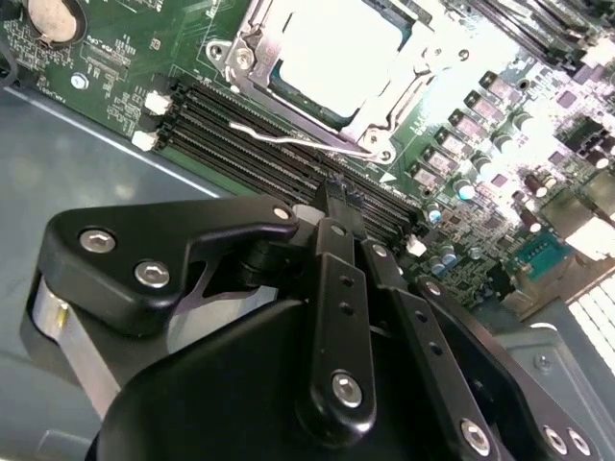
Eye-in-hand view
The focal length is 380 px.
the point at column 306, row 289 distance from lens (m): 0.094
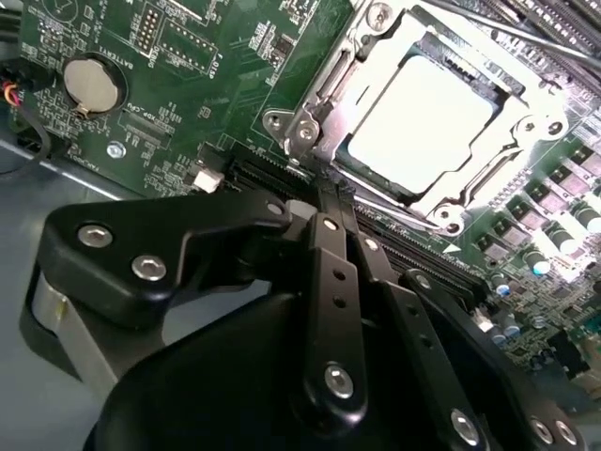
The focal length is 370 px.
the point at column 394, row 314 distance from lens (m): 0.090
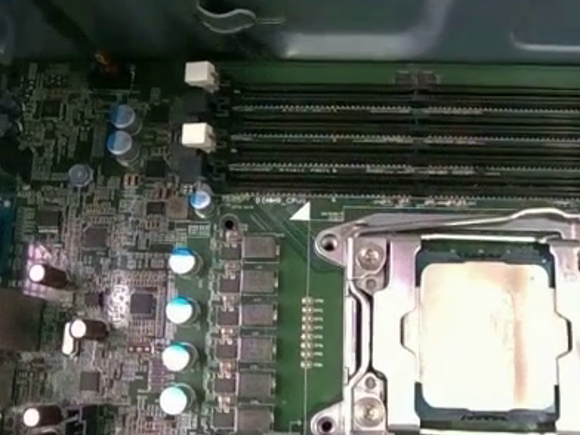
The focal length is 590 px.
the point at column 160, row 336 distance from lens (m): 0.182
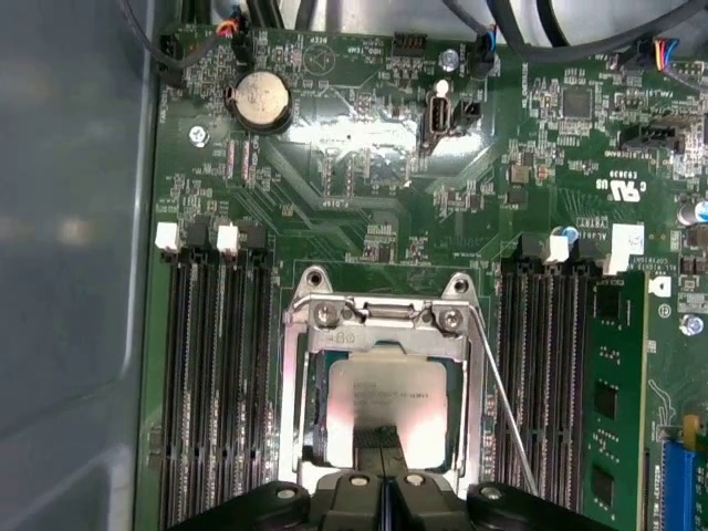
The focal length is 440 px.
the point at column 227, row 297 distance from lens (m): 0.162
